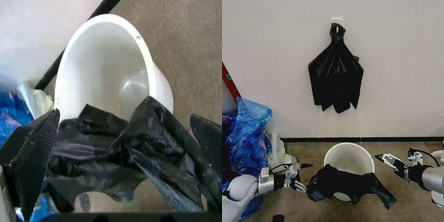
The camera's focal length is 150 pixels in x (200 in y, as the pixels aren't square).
Q: what's the real distance the bin located at <96, 78> to the spot at <198, 52>
a: 1411 millimetres
b: 3063 millimetres
c: 299 millimetres
d: 650 millimetres
A: c
Q: Who is nearer to the camera, the spot at <5, 92> or the spot at <31, 18>?
a: the spot at <31, 18>
b: the spot at <5, 92>
A: a
Q: Estimate how far from the lens the spot at <62, 108> is.
a: 1822 millimetres
b: 384 millimetres
c: 177 millimetres
d: 837 millimetres
A: b
